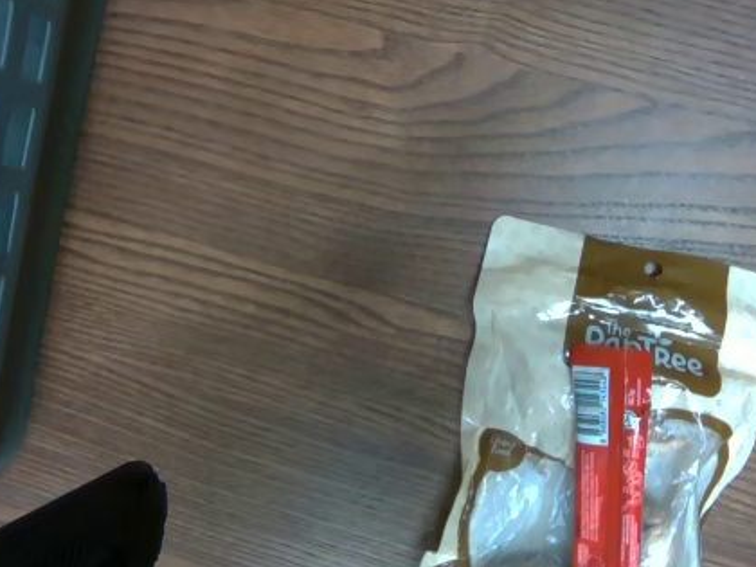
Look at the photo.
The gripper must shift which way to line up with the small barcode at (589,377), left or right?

right

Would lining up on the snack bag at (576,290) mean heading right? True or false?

true

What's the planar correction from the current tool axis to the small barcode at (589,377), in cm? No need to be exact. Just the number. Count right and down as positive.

[5, 7]

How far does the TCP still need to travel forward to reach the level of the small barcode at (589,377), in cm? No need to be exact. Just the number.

14

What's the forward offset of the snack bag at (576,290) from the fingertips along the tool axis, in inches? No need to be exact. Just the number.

7

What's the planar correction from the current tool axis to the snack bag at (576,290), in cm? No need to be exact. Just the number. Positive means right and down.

[5, 4]

